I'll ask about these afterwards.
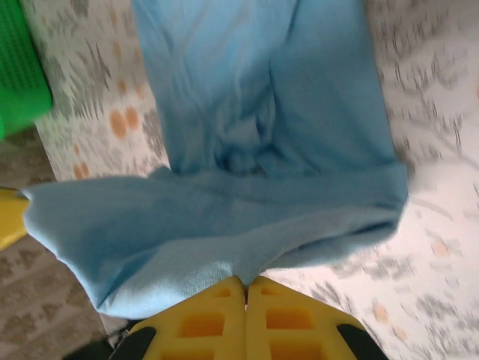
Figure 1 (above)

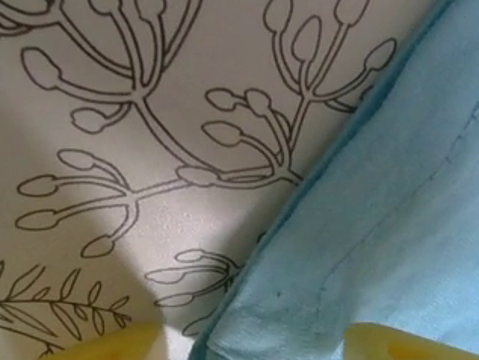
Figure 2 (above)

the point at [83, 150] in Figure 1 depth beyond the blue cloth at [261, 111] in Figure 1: 27.3cm
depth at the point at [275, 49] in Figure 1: 20.7cm
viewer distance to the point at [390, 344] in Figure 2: 8.3cm
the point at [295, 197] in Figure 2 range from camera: 8.5cm
